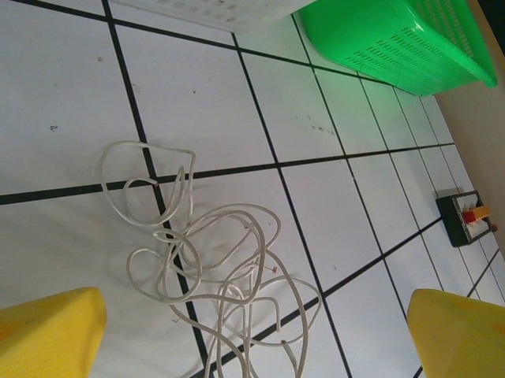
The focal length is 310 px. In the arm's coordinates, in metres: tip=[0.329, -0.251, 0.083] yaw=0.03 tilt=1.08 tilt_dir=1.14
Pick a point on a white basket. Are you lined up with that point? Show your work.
White basket: at (237, 16)
Going straight down, the gripper lands at: (153, 316)
Offset right in the picture ≈ 0.018 m
Offset up in the picture ≈ 0.194 m
Picture right, in the arm's axes = (cos(yaw), sin(yaw)) = (cos(0.03), sin(0.03)) = (1.000, 0.030)
Picture up, in the arm's axes = (-sin(yaw), cos(yaw)) = (-0.030, 1.000)
Move = offset right × picture right + offset up × picture up = 0.018 × (1.000, 0.030) + 0.194 × (-0.030, 1.000) = (0.012, 0.195) m
Goal = tip + move = (0.329, -0.251) + (0.012, 0.195) = (0.341, -0.056) m
Length of the move = √(0.012² + 0.195²) = 0.195 m
Lined up (within 0.02 m)? 0.195 ≥ 0.02, so no
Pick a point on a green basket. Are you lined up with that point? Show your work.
Green basket: at (423, 59)
Going straight down, the gripper lands at: (153, 316)
Offset right in the picture ≈ 0.239 m
Offset up in the picture ≈ 0.274 m
Picture right, in the arm's axes = (cos(yaw), sin(yaw)) = (cos(0.03), sin(0.03)) = (1.000, 0.030)
Picture up, in the arm's axes = (-sin(yaw), cos(yaw)) = (-0.030, 1.000)
Move = offset right × picture right + offset up × picture up = 0.239 × (1.000, 0.030) + 0.274 × (-0.030, 1.000) = (0.231, 0.281) m
Goal = tip + move = (0.329, -0.251) + (0.231, 0.281) = (0.560, 0.030) m
Length of the move = √(0.231² + 0.281²) = 0.364 m
Lined up (within 0.02 m)? 0.364 ≥ 0.02, so no
